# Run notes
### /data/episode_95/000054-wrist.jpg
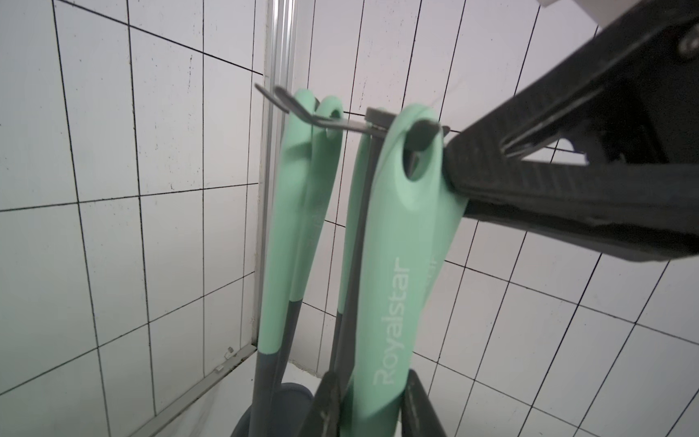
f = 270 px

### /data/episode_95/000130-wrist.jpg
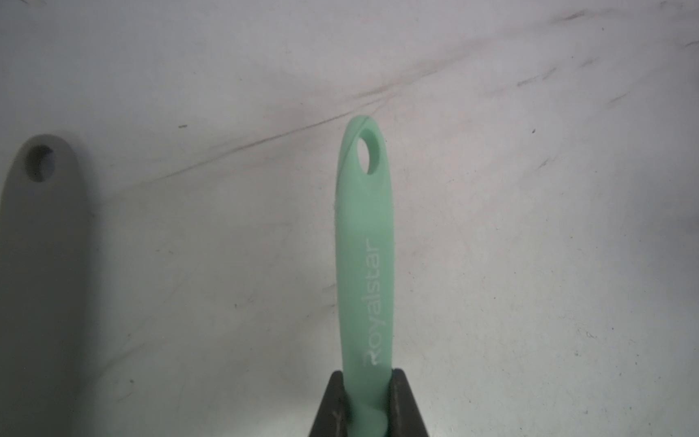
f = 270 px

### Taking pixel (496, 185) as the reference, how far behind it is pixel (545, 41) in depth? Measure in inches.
Behind pixel (496, 185), at a greater camera distance, sits pixel (545, 41), by 1.1 inches.

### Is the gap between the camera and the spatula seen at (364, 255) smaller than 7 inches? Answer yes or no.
yes

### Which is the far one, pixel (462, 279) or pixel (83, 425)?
For pixel (462, 279) versus pixel (83, 425), the deeper object is pixel (462, 279).

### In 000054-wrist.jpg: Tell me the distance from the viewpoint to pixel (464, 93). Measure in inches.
The scene depth at pixel (464, 93) is 13.5 inches.

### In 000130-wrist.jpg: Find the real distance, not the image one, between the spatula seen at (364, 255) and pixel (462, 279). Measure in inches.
distance from the spatula seen at (364, 255) to pixel (462, 279) is roughly 3.7 inches

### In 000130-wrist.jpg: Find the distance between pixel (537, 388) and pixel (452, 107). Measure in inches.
As the crow flies, pixel (537, 388) to pixel (452, 107) is 6.5 inches.

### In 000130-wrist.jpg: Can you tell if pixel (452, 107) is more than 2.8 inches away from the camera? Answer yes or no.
yes

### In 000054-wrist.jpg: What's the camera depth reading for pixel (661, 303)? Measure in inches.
Pixel (661, 303) has a depth from the camera of 11.3 inches.

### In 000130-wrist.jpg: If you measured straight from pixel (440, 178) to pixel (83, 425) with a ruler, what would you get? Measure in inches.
The segment joining pixel (440, 178) and pixel (83, 425) has a length of 6.7 inches.

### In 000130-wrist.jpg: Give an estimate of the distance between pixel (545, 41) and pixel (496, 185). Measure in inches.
The estimated distance from pixel (496, 185) to pixel (545, 41) is 4.6 inches.

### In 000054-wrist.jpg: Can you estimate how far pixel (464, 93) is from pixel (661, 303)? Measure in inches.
The direct distance between pixel (661, 303) and pixel (464, 93) works out to 12.8 inches.

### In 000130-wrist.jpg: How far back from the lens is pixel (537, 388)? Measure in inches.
The distance between the camera and pixel (537, 388) comes out to 6.1 inches.

